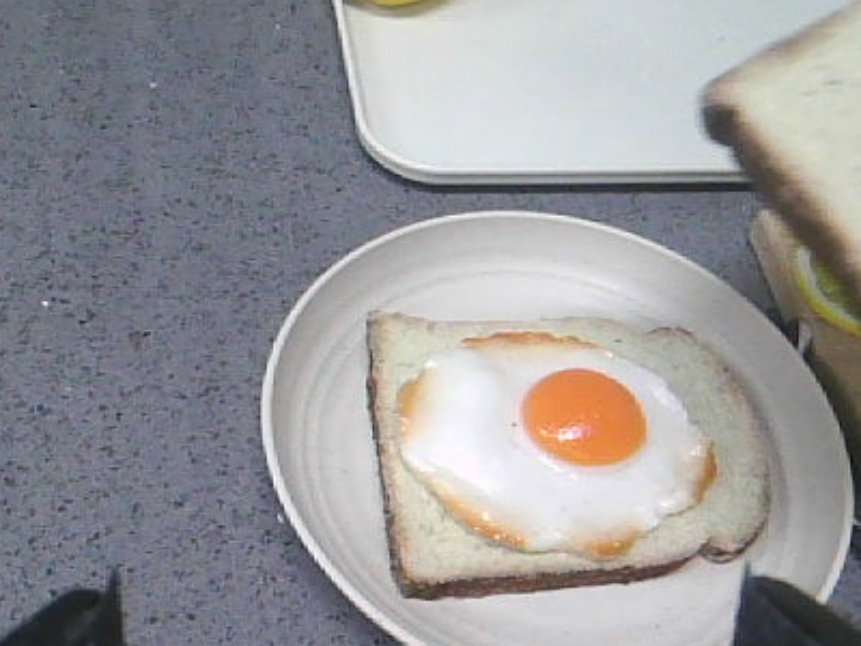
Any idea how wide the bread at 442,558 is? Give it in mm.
Close to 136 millimeters.
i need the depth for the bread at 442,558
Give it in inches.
Depth: 12.7 inches.
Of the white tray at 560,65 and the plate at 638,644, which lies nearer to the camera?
The plate is in front.
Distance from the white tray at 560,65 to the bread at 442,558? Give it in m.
Somewhere around 0.292 meters.
